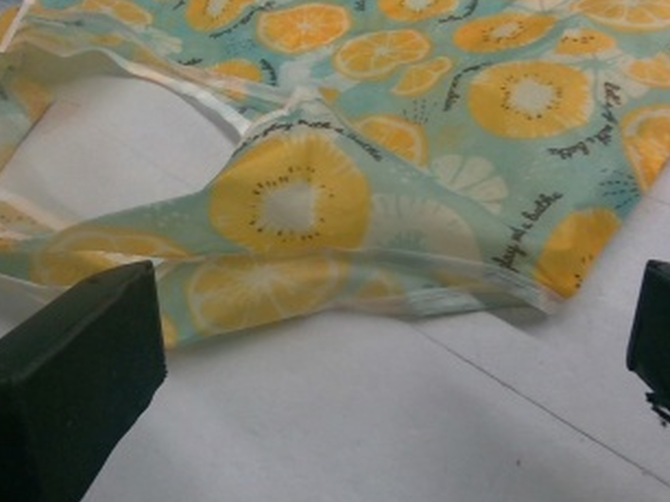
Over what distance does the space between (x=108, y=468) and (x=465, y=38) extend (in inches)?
9.15

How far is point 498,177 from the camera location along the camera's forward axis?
16.2 cm

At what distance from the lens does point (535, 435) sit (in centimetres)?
13.0

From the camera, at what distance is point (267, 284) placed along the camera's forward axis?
14.8cm

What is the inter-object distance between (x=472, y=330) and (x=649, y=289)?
0.07m

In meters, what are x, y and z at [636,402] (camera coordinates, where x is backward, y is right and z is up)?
(-0.131, 0.085, -0.043)

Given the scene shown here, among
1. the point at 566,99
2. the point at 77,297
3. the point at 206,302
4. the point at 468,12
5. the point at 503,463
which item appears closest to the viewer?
the point at 77,297

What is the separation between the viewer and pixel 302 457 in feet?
0.45

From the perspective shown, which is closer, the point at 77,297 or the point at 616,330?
the point at 77,297

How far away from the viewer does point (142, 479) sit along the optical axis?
0.463 ft

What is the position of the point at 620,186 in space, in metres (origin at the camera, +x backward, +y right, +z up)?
(-0.154, 0.095, 0.021)

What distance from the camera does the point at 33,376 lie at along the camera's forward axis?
57mm

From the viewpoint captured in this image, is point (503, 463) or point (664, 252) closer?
point (503, 463)

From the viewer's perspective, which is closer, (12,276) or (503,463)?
(503,463)

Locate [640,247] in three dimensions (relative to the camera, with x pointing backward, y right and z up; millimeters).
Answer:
(-157, 104, 1)

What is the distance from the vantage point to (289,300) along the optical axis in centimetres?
15.0

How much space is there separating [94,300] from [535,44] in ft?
0.67

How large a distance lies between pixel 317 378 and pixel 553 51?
0.16m

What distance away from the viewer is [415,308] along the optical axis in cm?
15.2

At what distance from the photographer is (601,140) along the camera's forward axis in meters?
0.16

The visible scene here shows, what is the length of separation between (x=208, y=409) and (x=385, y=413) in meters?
0.06

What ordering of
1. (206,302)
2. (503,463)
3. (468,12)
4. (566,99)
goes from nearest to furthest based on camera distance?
1. (503,463)
2. (206,302)
3. (566,99)
4. (468,12)

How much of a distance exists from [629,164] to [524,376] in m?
0.08
